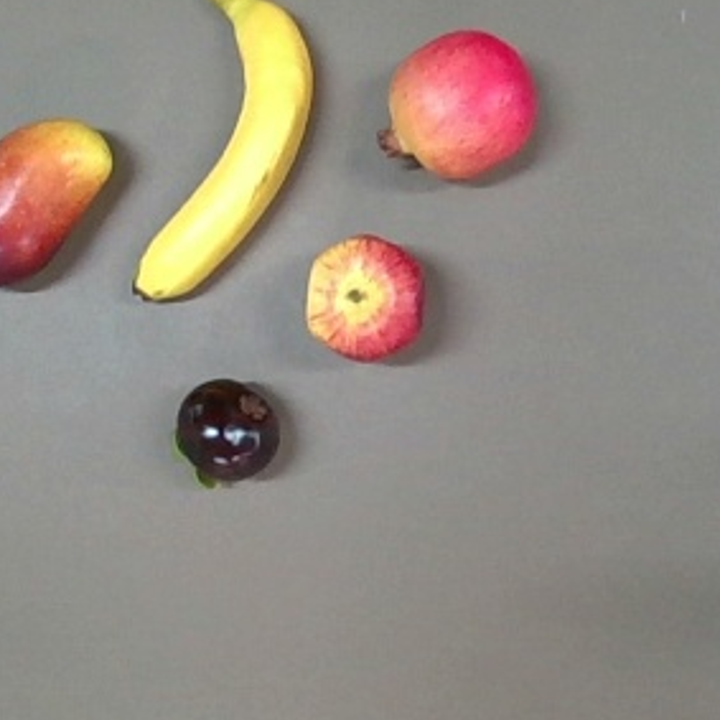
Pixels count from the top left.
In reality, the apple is 6.3 centimetres wide.
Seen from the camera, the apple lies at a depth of 53.4 centimetres.
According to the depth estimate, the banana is 55.7 centimetres from the camera.
